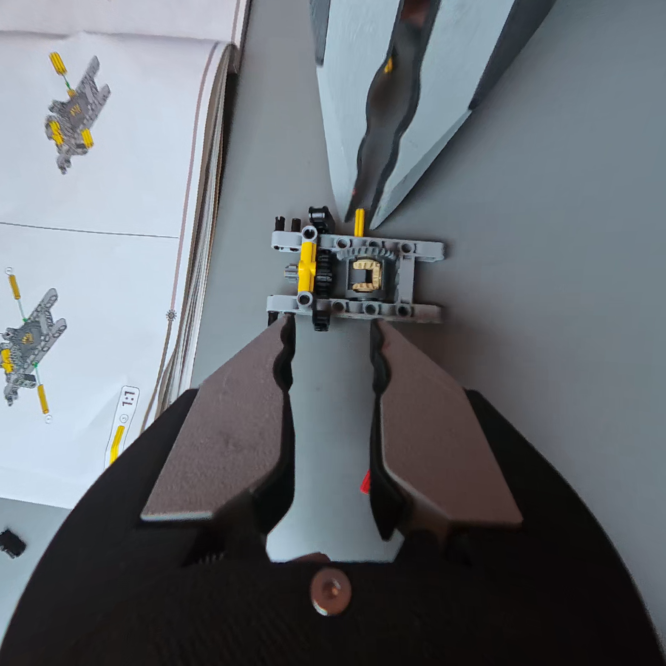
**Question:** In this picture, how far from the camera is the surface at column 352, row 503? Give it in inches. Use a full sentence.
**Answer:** Along the camera's viewing axis, the surface at column 352, row 503 is 6.4 inches out.

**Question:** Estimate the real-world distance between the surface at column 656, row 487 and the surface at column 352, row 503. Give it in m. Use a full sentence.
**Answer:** Between the surface at column 656, row 487 and the surface at column 352, row 503, the distance is 0.140 meters.

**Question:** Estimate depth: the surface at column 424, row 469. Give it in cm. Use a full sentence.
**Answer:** From the viewpoint of this photo, the surface at column 424, row 469 is 7.0 centimeters away.

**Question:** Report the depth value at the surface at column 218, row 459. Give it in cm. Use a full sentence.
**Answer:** The estimated depth of the surface at column 218, row 459 from the camera is 7.3 centimeters.

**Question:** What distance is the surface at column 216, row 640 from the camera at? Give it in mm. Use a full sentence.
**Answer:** Seen from the camera, the surface at column 216, row 640 lies at a depth of 43 millimeters.

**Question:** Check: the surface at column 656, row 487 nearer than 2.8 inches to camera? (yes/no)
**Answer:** No

